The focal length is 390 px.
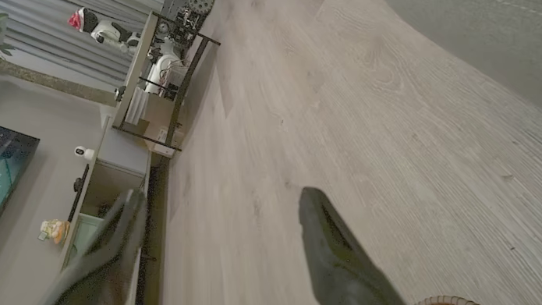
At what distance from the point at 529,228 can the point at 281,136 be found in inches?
30.74

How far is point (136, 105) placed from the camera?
2.50 meters

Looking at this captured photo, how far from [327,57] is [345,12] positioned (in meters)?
0.13

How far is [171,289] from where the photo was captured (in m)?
1.78

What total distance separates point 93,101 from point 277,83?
2.13 meters

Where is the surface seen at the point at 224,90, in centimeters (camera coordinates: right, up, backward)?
(-24.0, 32.1, -200.5)

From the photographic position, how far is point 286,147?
1.19 m

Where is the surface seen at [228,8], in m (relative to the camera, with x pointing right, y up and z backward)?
(-0.275, 0.935, -2.506)

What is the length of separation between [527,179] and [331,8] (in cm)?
81.7

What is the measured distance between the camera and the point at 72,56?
3.43m

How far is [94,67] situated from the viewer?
3.53 metres

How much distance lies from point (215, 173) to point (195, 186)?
0.29 meters

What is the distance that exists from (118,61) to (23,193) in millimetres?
1781

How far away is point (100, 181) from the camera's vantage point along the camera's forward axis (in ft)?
7.50

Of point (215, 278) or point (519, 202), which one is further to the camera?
point (215, 278)

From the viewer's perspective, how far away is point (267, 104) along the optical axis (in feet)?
4.68

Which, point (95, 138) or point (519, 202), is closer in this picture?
point (519, 202)

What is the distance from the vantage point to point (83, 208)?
2.34 metres

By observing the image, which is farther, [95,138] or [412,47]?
[95,138]

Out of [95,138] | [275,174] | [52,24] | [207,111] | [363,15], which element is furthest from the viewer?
[52,24]

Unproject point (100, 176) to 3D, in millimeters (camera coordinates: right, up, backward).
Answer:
(-1030, -153, -2266)

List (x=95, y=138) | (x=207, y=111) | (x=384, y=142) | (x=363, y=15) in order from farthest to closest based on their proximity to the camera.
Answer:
(x=95, y=138) > (x=207, y=111) > (x=363, y=15) > (x=384, y=142)

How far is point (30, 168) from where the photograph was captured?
2.33m
